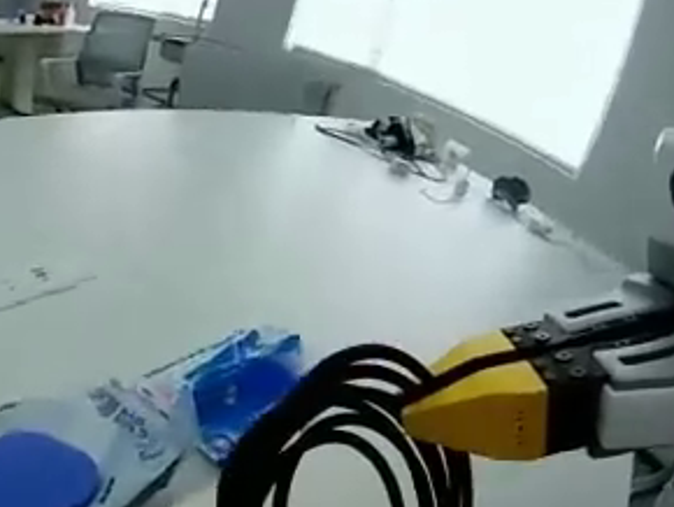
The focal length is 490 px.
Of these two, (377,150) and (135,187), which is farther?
(377,150)

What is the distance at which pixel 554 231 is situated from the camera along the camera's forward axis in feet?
4.798

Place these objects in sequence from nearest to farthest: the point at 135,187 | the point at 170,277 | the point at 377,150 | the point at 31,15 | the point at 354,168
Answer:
the point at 170,277 < the point at 135,187 < the point at 354,168 < the point at 377,150 < the point at 31,15

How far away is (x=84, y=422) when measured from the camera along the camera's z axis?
10.95 inches

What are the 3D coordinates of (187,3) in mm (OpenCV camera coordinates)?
(-962, -1832, 3081)

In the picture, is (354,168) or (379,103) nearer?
(354,168)

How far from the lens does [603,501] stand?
0.420 m

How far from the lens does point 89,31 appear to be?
2.548 m

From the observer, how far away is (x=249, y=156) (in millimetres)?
967

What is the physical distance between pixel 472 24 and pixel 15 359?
2389 mm

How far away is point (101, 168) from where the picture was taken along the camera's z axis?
2.275ft

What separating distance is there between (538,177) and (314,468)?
2072 mm

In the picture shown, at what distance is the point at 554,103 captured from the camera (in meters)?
2.031

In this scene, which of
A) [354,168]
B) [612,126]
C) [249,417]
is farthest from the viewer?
[612,126]

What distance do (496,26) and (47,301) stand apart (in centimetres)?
230.2

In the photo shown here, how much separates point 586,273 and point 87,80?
275.4 cm

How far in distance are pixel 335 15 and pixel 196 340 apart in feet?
8.310

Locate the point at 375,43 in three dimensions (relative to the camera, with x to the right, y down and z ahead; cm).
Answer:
(24.1, -111.7, 244.0)

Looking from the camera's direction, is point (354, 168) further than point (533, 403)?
Yes

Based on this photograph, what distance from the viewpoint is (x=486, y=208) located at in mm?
1317

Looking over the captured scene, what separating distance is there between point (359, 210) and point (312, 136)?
526mm

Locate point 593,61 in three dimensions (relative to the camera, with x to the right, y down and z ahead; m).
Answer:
(1.183, -0.892, 1.878)

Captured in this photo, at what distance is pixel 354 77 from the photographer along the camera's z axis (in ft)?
8.241
